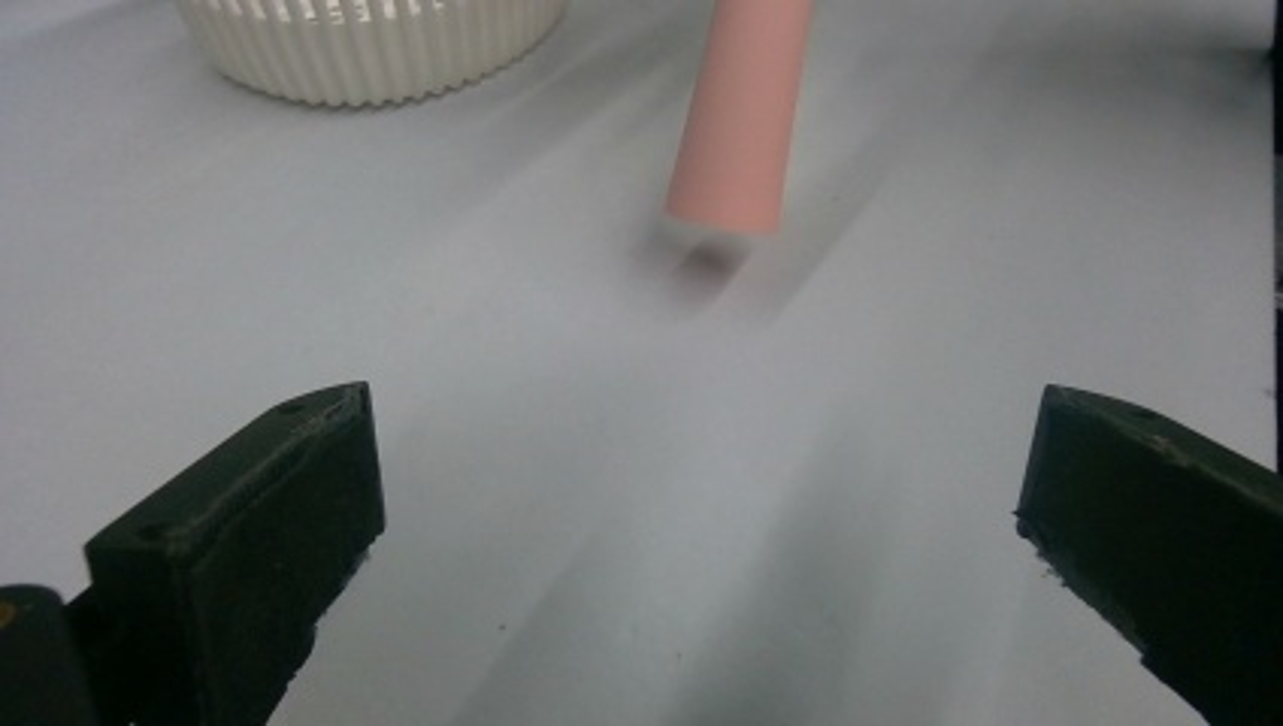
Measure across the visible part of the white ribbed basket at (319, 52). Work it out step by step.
Physical span ≈ 10.5 cm
Opposite edges: (207, 52), (521, 52)
Apparent span = 521 − 207 = 314 px
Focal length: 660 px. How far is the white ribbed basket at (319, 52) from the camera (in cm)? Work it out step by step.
Distance = focal length × physical span / apparent span = 660 × 10.5 / 314 = 22.1 cm
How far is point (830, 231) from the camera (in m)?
0.21
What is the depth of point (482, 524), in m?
0.14
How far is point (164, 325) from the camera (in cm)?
16.9
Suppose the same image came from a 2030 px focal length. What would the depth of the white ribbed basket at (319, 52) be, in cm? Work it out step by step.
Distance = focal length × physical span / apparent span = 2030 × 10.5 / 314 = 67.9 cm
